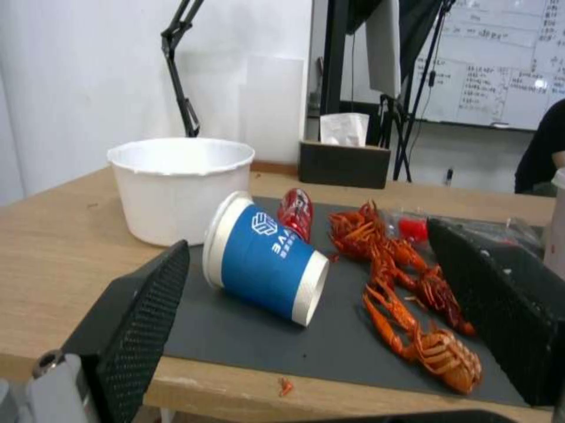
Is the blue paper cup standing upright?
No, it's tipped over.

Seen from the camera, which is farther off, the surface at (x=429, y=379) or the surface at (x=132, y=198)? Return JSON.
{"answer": "surface at (x=132, y=198)"}

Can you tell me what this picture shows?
Two dark gripper fingers reach over a wooden table with a dark mat holding a tipped blue and white cup, a red can and several red crayfish, with a white tub, a tissue box and a whiteboard behind.

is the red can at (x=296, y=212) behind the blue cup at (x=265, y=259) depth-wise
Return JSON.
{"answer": true}

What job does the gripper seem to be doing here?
It looks like it is clearing up or sorting the items on the table.

